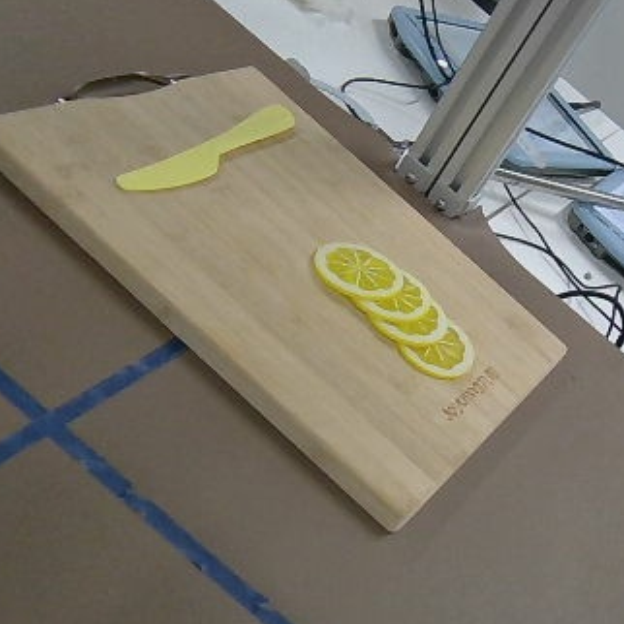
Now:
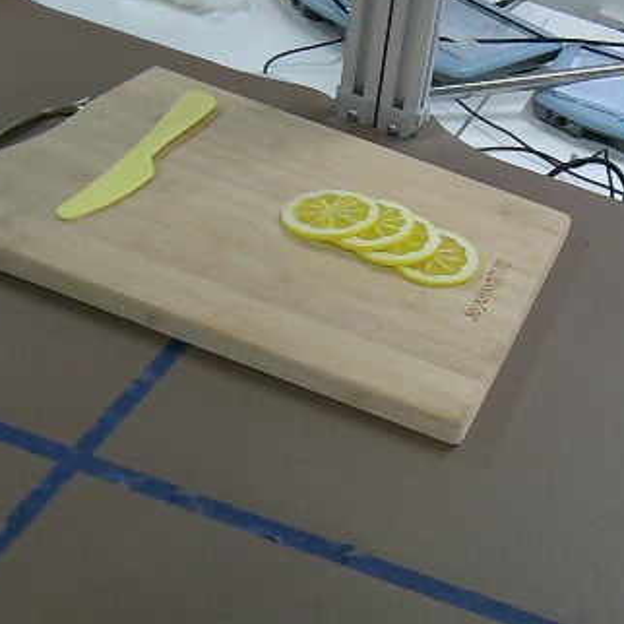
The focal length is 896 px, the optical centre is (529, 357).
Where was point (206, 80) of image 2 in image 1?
[292, 96]
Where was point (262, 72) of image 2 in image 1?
[341, 92]
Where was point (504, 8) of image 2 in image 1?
[576, 111]
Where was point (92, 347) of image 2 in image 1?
[101, 319]
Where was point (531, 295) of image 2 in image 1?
[507, 412]
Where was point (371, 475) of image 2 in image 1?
[306, 535]
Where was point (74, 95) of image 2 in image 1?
[169, 66]
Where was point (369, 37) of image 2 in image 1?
[456, 114]
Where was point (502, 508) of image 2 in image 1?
[411, 608]
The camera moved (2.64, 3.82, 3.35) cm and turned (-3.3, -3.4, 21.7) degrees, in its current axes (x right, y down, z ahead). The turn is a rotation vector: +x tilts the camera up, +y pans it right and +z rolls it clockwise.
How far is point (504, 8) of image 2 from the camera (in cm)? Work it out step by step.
Same point in image 1: (576, 111)
Lens distortion: small
Without the rotation = (576, 111) rotated by (3.3, 3.4, -21.7) degrees = (523, 45)
Parallax in y = 45 - 8 = 37 px
Pixels from centre = 45 - 357 = -312 px
Depth = (focal length × move down - pixels from centre × move ahead) / parallax = (896 × 3.82 - (-312) × 3.35) / 37 = (3422.72 - (-1045.2)) / 37 = 4467.92 / 37 = 120.8 cm
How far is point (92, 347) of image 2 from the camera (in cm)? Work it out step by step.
Same point in image 1: (101, 319)
Lens distortion: small
Without the rotation = (101, 319) rotated by (3.3, 3.4, -21.7) degrees = (170, 417)
Parallax in x = 170 - 92 = 78 px
Pixels from centre = 170 - 529 = -359 px
Depth = (focal length × move right - pixels from centre × move ahead) / parallax = (896 × 2.64 - (-359) × 3.35) / 78 = (2365.44 - (-1202.65)) / 78 = 3568.09 / 78 = 45.7 cm
